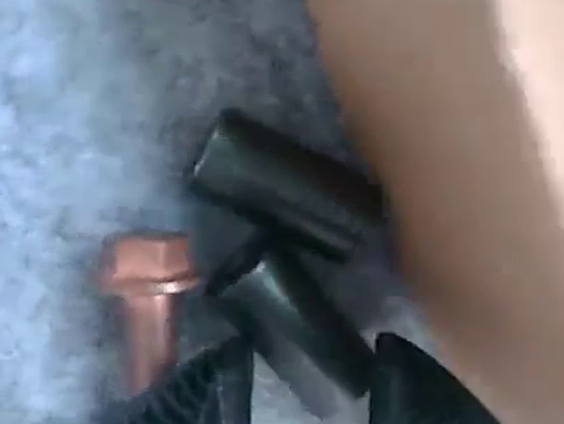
So how far away from us is the black sleeve seen at column 295, row 312 in this picture?
A. 0.017 metres B. 0.032 metres C. 0.060 metres D. 0.113 metres
D.

Depth estimate for pixel column 27, row 21, please.
A. 0.116 metres B. 0.241 metres
A.

Need depth of pixel column 129, row 156 from the camera.
A. 0.120 metres B. 0.076 metres
A.

How far away does pixel column 423, row 223 sit from the point where this was shot?
A. 0.071 metres B. 0.111 metres
B.

What distance separates pixel column 48, row 381 from the camera?
A. 0.060 metres B. 0.120 metres
B.

